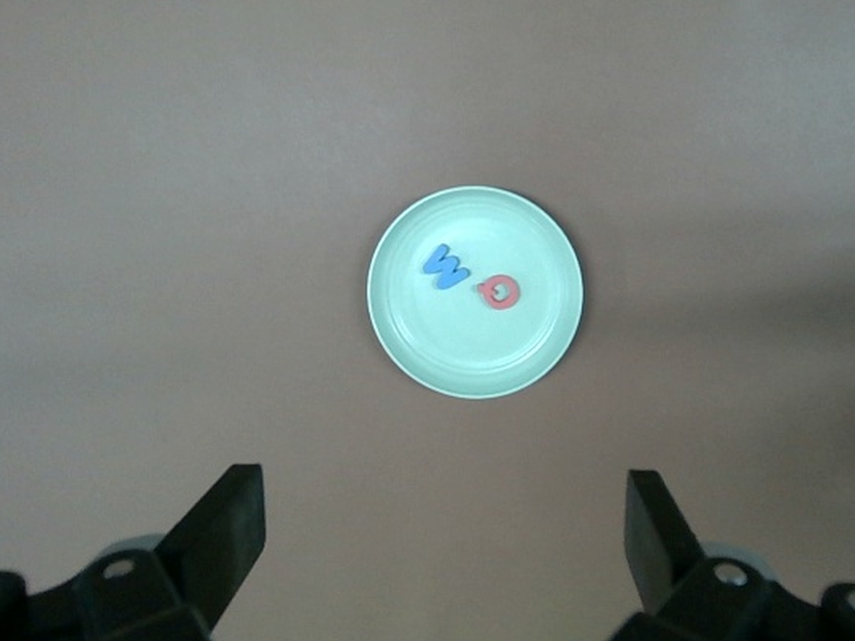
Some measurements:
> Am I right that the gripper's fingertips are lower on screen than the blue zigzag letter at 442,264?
yes
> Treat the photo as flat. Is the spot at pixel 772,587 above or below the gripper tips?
below
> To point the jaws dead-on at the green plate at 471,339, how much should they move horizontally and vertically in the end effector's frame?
left by 0.004 m and down by 0.045 m
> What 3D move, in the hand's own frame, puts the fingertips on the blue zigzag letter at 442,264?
left by 0.031 m, up by 0.028 m and forward by 0.427 m
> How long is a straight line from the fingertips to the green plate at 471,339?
~0.434 m
